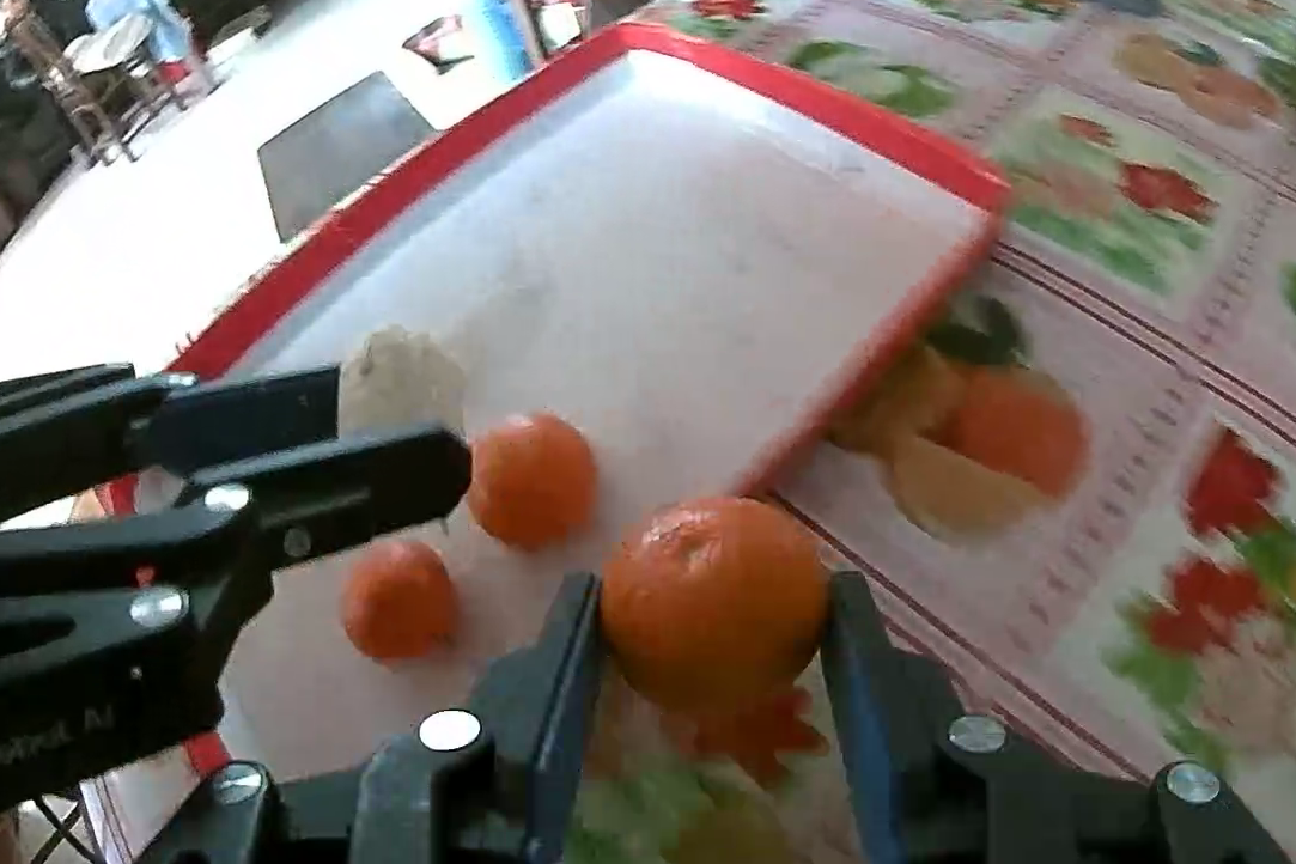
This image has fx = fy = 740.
[request] With respect to the large tangerine, where is the red-rimmed tray near 797,292 in depth from the camera: farther or closer? Return JSON.
[reply] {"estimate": "farther"}
[request] At a 5 cm opening, is the large tangerine too wide for the gripper fingers? Return JSON.
[reply] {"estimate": false}
[request] Up or down in the image: which way must the large tangerine move to reach the red-rimmed tray near 797,292? Return JSON.
[reply] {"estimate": "up"}
